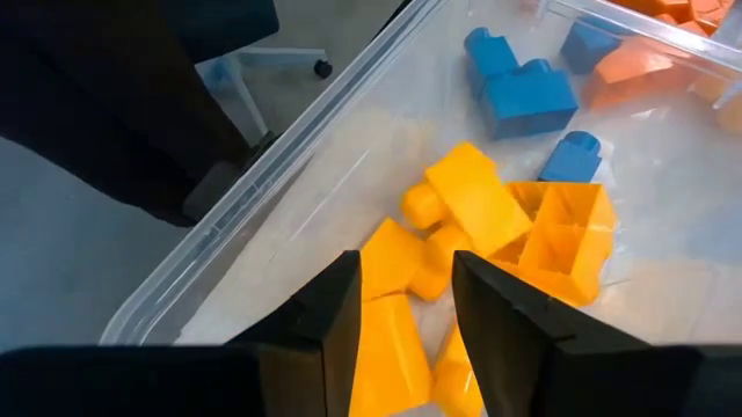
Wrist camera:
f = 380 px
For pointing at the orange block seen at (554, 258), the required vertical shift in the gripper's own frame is down.
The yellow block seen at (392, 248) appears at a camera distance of 258mm.
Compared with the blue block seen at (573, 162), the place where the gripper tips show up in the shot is lower.
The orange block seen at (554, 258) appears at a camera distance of 213mm.
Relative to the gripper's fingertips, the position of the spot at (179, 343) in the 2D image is lower.
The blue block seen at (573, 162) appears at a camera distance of 275mm.
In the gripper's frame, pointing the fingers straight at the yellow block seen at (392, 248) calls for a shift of 5mm right and 62mm down.
